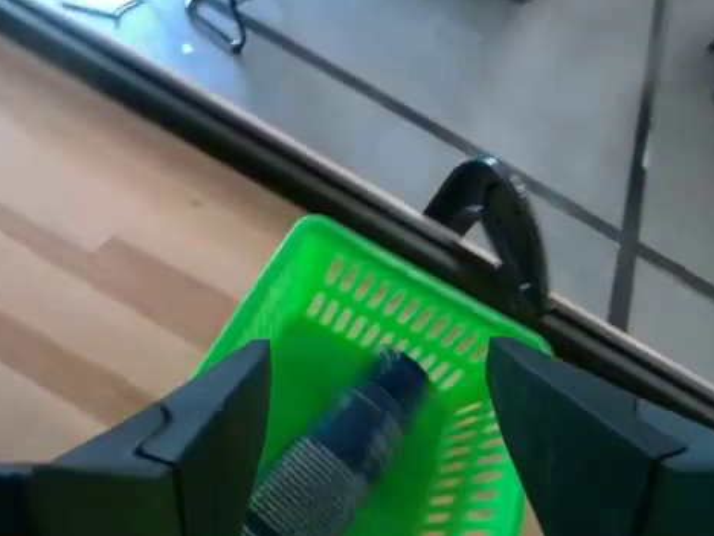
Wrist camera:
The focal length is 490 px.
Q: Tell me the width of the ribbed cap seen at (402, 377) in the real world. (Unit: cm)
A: 2.3
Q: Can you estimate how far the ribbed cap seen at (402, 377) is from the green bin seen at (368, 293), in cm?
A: 3.6
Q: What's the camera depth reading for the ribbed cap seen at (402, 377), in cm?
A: 19.7
